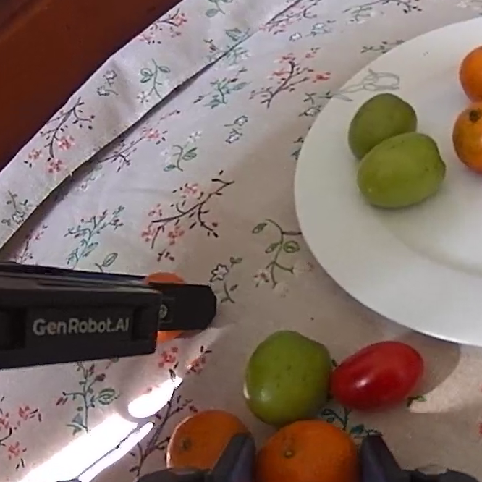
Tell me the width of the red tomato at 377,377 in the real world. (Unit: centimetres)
2.0 cm

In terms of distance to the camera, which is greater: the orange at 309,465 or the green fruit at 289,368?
The green fruit

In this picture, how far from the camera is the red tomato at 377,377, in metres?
0.170 m

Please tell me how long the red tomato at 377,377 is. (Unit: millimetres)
31 mm

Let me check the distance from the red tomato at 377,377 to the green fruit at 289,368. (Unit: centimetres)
2.9 cm

